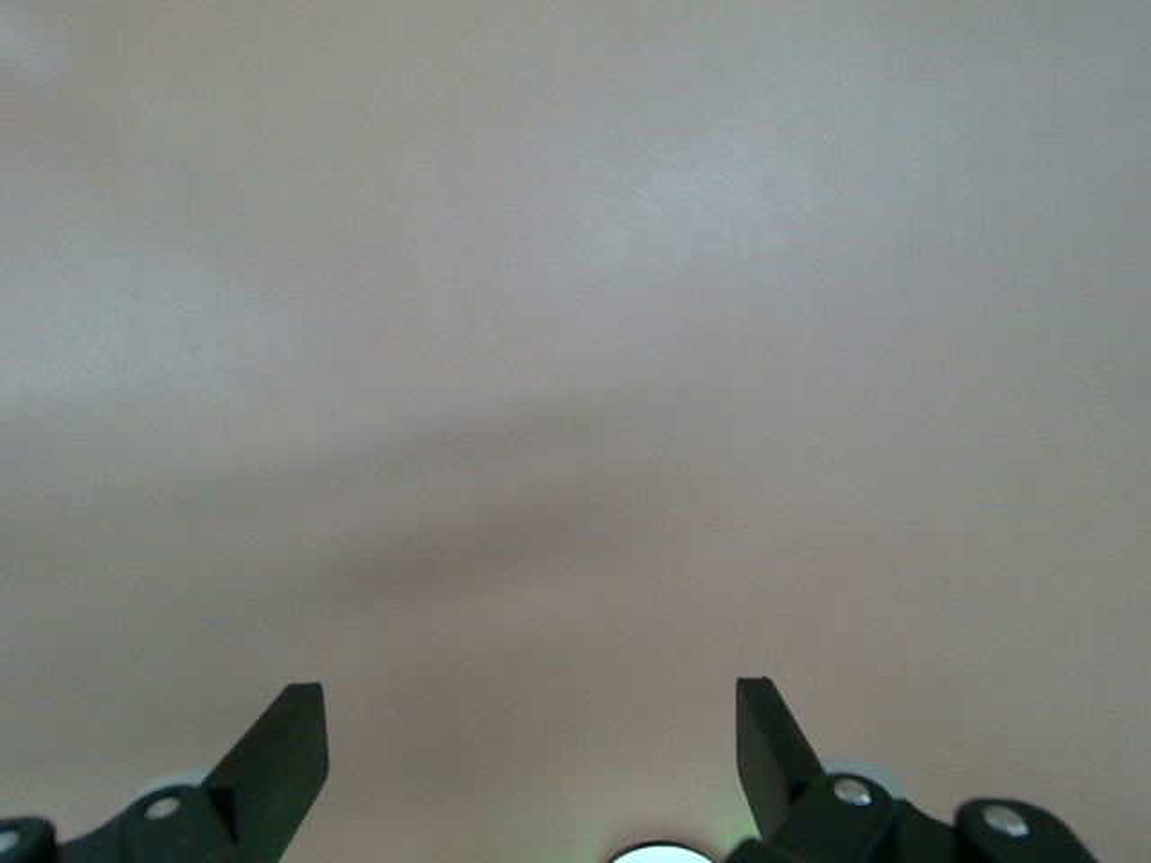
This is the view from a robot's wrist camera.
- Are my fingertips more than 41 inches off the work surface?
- No.
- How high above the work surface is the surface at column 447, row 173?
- 0 inches.
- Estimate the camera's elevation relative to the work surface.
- 24 inches.
